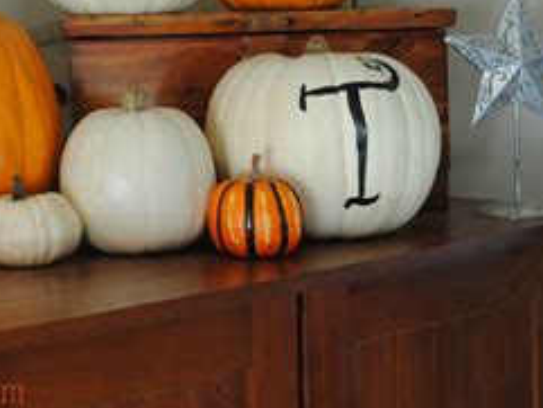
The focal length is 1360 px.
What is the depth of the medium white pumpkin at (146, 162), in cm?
151.7
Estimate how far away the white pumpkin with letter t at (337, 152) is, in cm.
157.9
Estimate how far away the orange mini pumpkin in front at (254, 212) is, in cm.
149.8
